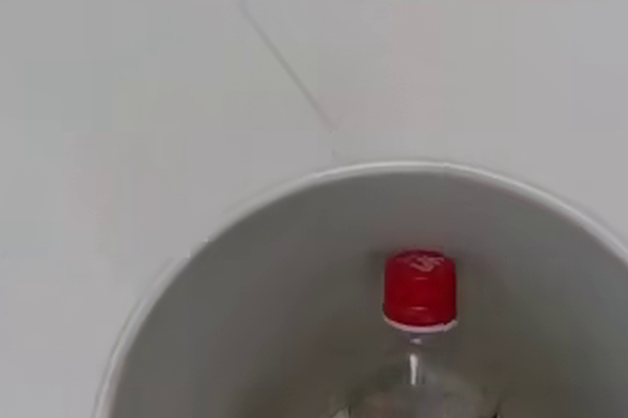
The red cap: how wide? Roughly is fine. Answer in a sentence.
Edge to edge, the red cap spans 3 centimeters.
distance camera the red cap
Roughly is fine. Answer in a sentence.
The range from the camera to the red cap is 32 centimeters.
